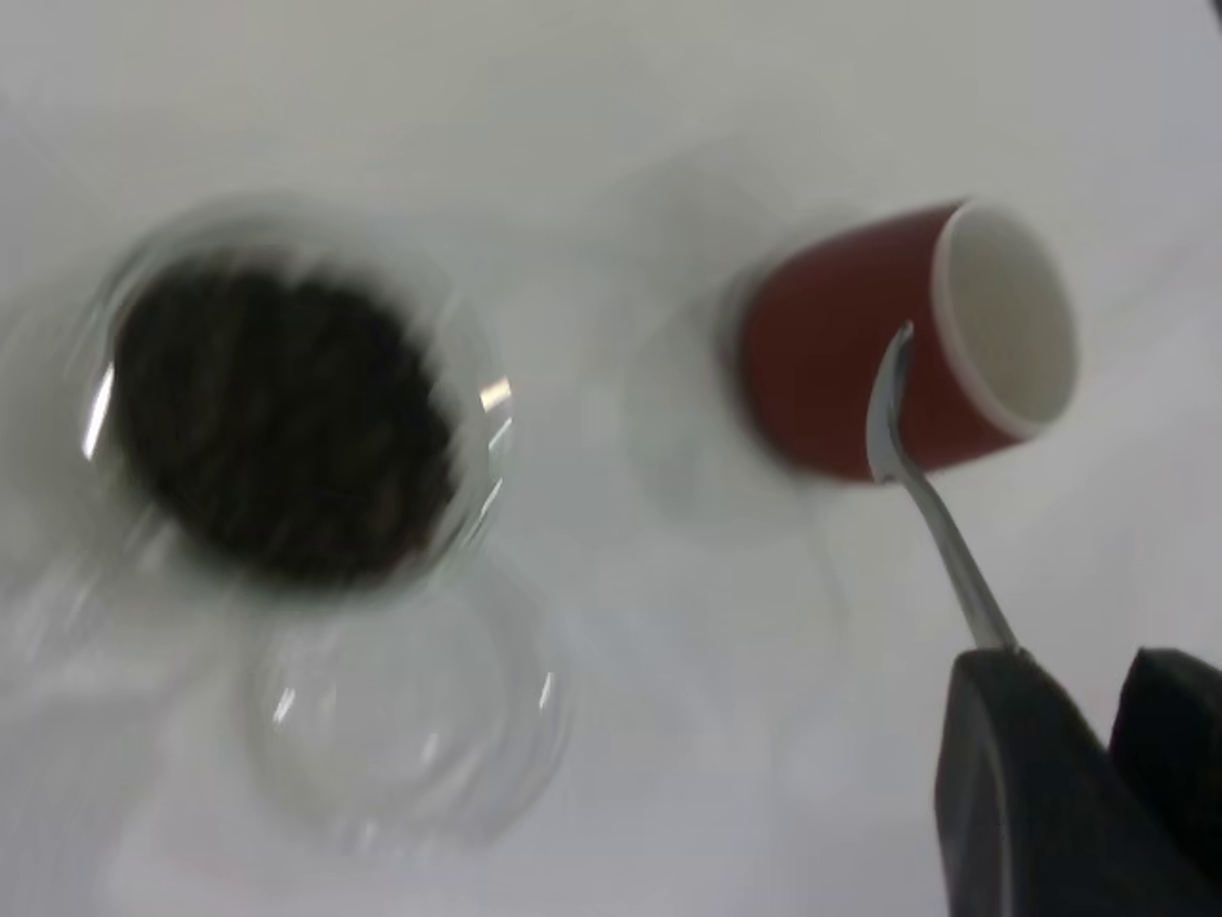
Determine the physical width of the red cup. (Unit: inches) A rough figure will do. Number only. 4
